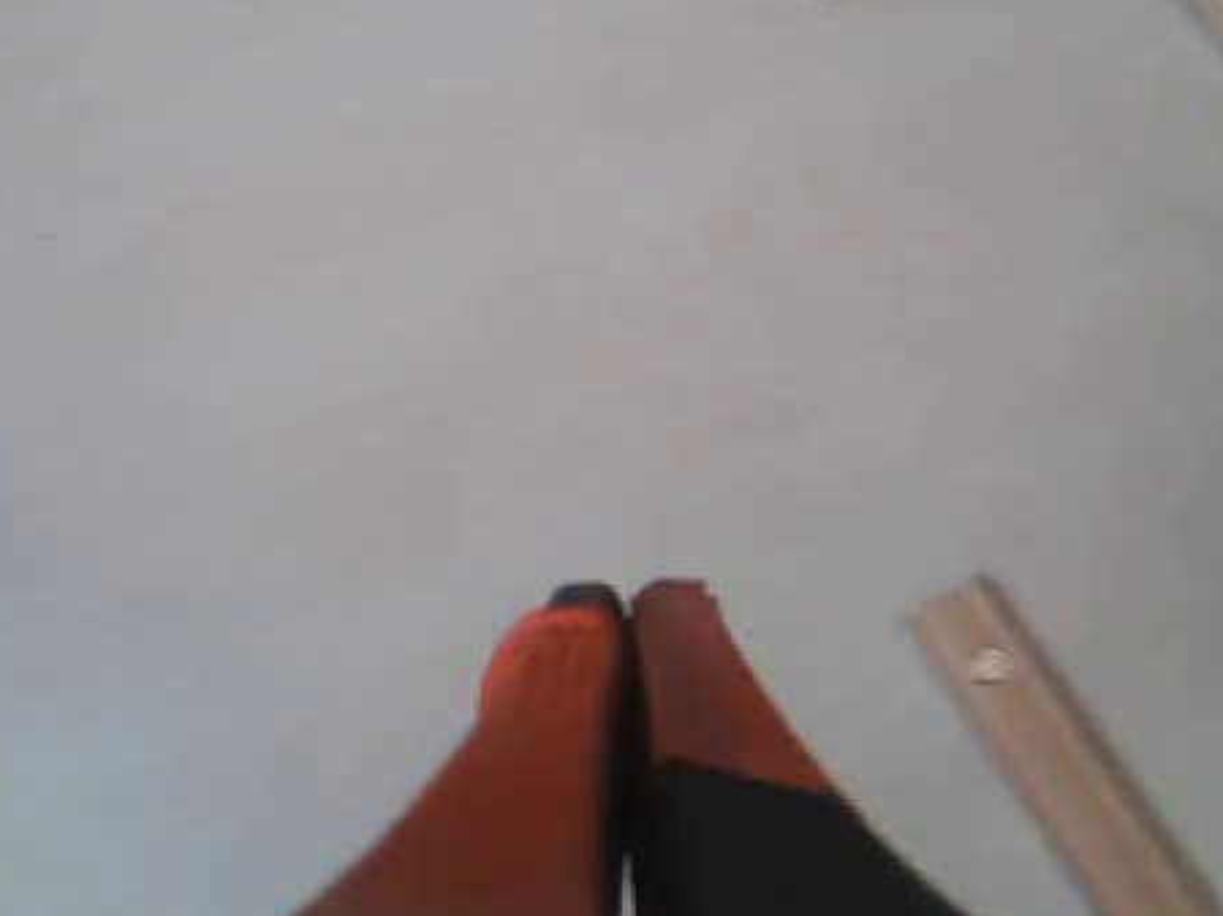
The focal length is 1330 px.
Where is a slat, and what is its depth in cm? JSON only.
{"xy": [1161, 914], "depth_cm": 28.5}
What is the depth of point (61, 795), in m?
0.297
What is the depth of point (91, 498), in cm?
31.9
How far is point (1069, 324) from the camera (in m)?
0.330
